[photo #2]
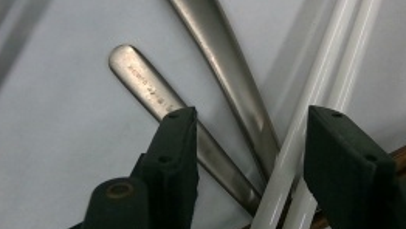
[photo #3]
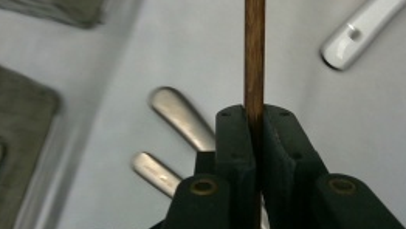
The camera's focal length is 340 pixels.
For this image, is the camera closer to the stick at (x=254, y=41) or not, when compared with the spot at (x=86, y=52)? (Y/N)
Y
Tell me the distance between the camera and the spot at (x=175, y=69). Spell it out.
Twenty centimetres
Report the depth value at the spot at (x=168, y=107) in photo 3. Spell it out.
Nineteen centimetres
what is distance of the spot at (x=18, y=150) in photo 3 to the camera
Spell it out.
Eighteen centimetres
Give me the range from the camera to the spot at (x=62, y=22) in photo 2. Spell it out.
Thirteen centimetres
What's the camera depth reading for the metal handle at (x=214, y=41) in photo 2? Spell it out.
Thirteen centimetres
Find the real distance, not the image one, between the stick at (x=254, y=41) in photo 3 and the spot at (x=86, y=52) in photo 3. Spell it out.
Fifteen centimetres
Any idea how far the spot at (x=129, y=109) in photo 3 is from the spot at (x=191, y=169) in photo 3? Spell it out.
Five centimetres
